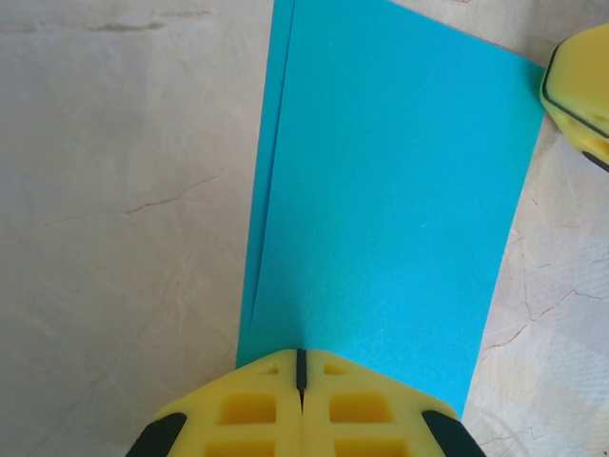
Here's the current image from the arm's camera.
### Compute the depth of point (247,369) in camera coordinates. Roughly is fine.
It's 8 cm away.

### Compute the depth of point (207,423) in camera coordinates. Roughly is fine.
It's 6 cm away.

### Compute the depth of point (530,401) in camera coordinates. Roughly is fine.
It's 19 cm away.

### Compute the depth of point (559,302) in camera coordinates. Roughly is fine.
It's 17 cm away.

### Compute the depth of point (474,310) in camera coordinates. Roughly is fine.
It's 13 cm away.

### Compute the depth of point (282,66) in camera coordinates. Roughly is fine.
It's 7 cm away.

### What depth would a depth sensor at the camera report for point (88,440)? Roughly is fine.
Somewhere near 7 cm.

